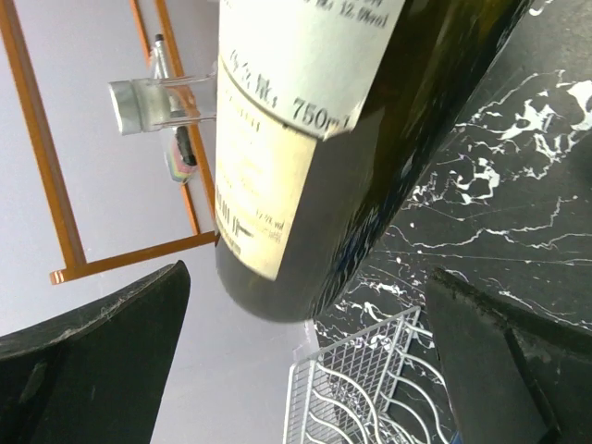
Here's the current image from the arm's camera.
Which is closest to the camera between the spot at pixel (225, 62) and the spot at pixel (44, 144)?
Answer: spot at pixel (225, 62)
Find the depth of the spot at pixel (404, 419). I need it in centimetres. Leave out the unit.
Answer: 46.9
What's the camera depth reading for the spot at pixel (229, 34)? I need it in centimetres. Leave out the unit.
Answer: 9.7
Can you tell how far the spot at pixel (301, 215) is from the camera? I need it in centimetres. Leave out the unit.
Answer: 11.9
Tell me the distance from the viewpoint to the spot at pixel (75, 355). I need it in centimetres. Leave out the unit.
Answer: 8.1
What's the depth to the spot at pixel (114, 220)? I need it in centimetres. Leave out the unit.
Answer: 57.4
